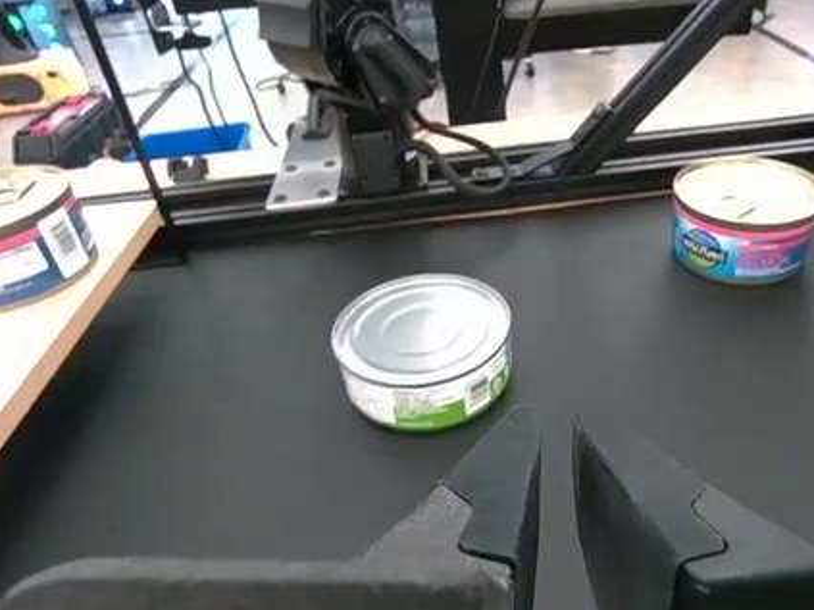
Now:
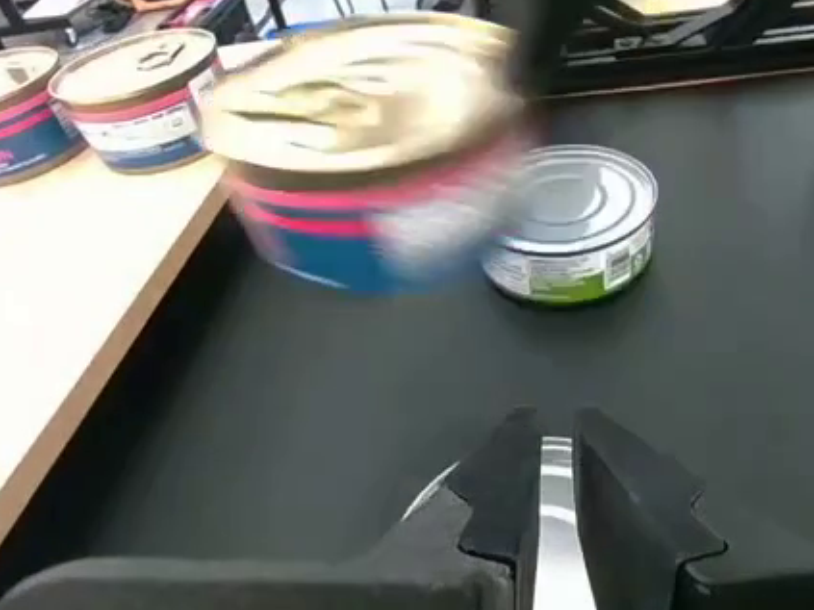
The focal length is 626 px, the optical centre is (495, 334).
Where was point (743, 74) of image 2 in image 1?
[588, 199]
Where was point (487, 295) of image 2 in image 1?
[355, 422]
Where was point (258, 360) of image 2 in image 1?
[110, 510]
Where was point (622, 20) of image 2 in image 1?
[476, 151]
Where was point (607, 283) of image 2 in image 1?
[468, 408]
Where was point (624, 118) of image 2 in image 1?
[484, 241]
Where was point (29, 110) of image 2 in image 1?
out of view
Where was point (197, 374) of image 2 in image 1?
[37, 531]
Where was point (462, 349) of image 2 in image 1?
[329, 482]
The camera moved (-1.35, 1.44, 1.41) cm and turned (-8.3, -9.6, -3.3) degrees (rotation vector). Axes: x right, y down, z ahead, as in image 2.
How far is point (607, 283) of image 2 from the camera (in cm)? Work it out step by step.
In image 1: (468, 408)
Lens distortion: small
With the camera's turn undone = (468, 408) rotated by (8.3, 9.6, 3.3) degrees = (572, 318)
Parallax in x = 572 − 607 = -35 px
Pixels from centre = 572 − 495 = 77 px
Depth = (focal length × move right − pixels from centre × move ahead) ÷ parallax = (626 × (-1.35) − 77 × 1.41) ÷ (-35) = (-845.1 − 108.57) ÷ (-35) = -953.67 ÷ (-35) = 27.2 cm
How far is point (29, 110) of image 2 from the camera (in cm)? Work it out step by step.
In image 1: out of view, so can't triangulate
Depth ≈ 32.5 cm
